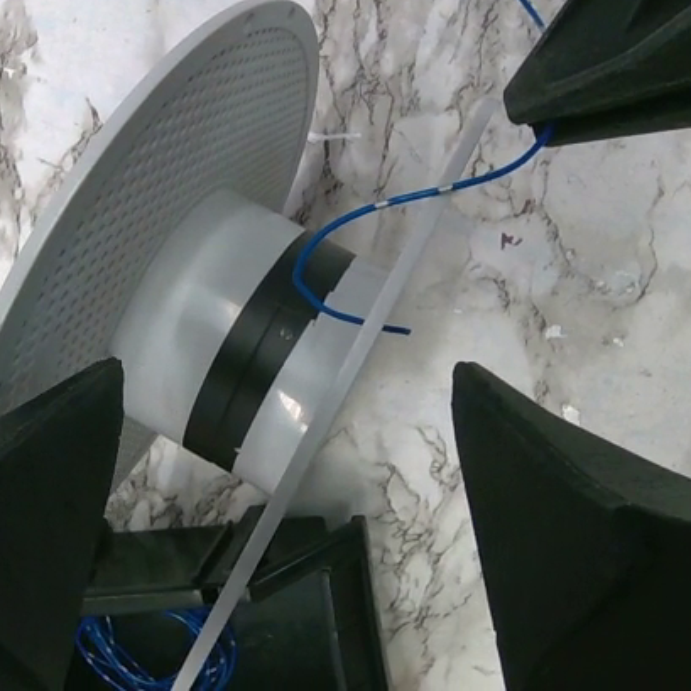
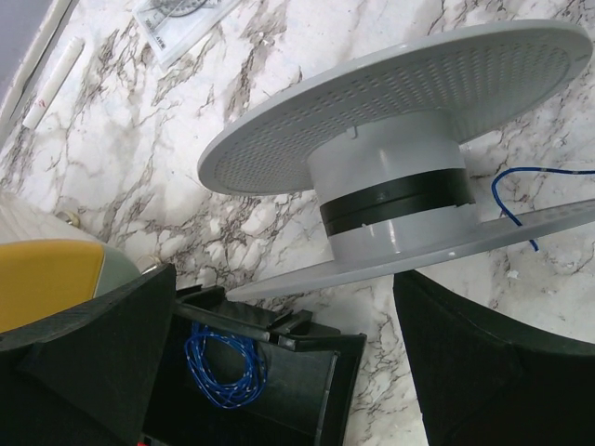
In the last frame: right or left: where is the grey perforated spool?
Right.
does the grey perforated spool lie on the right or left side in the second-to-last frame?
Left.
